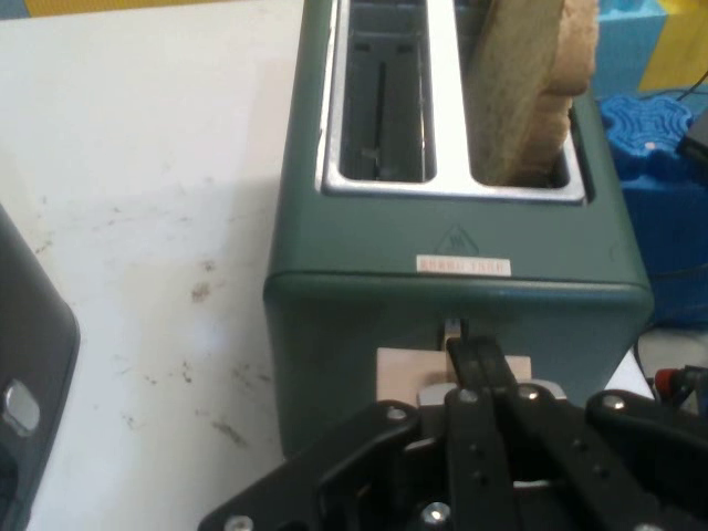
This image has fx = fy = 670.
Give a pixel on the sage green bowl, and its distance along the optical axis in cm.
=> can't see any sage green bowl
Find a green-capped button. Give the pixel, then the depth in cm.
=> not visible
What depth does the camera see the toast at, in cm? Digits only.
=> 23.9
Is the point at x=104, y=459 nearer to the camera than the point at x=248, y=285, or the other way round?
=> point at x=104, y=459
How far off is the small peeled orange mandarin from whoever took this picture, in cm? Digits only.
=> not in the image
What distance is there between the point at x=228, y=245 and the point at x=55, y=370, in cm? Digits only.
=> 12.7
